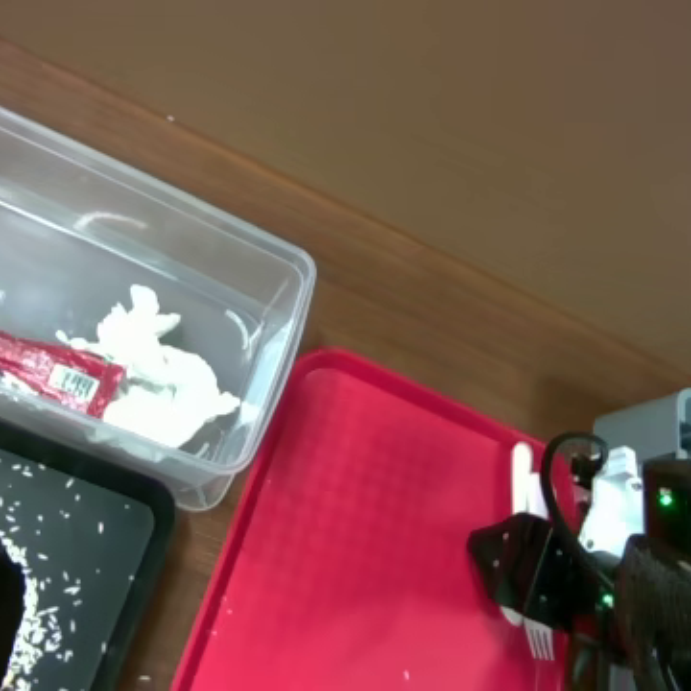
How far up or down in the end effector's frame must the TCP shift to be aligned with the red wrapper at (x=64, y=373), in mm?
down: 140 millimeters
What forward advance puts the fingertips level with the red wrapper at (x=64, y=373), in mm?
approx. 318 millimeters
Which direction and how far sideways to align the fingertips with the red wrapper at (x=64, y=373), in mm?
left: 182 millimeters
